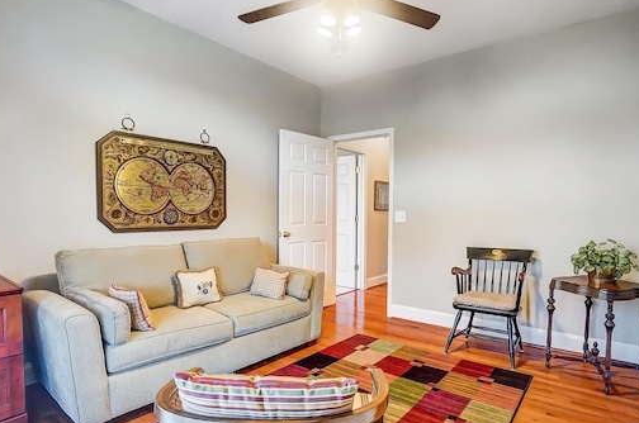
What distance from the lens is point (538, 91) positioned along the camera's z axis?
10.4ft

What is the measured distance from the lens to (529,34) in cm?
320

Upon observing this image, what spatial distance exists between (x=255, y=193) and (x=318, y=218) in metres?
0.86

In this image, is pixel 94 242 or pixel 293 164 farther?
pixel 293 164

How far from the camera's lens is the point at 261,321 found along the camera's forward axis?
275 centimetres

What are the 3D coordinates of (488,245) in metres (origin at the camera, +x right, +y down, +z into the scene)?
(1.59, 0.32, 3.39)

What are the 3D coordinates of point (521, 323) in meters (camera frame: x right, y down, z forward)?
(1.82, 1.01, 3.18)

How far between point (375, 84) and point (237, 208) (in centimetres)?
205

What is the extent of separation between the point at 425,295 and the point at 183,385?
3233 millimetres

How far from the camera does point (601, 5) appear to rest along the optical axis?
2.71 meters

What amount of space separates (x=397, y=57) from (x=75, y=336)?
11.4 ft

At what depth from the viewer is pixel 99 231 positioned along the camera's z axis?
2.90 meters

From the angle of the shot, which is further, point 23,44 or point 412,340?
point 412,340

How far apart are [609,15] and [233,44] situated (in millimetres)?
3176

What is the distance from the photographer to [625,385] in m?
2.31

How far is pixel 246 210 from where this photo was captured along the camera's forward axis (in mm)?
3886

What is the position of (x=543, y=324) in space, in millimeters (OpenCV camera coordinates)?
(1952, 989, 3066)

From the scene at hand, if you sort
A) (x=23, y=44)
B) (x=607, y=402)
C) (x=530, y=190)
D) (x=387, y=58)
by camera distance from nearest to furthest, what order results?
(x=607, y=402) → (x=23, y=44) → (x=530, y=190) → (x=387, y=58)

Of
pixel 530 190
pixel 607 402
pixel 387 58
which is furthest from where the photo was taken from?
pixel 387 58

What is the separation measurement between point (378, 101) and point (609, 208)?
8.12 ft

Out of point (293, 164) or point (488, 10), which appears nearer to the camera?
point (488, 10)

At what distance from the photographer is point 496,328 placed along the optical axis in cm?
330

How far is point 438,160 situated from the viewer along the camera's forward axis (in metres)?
3.75
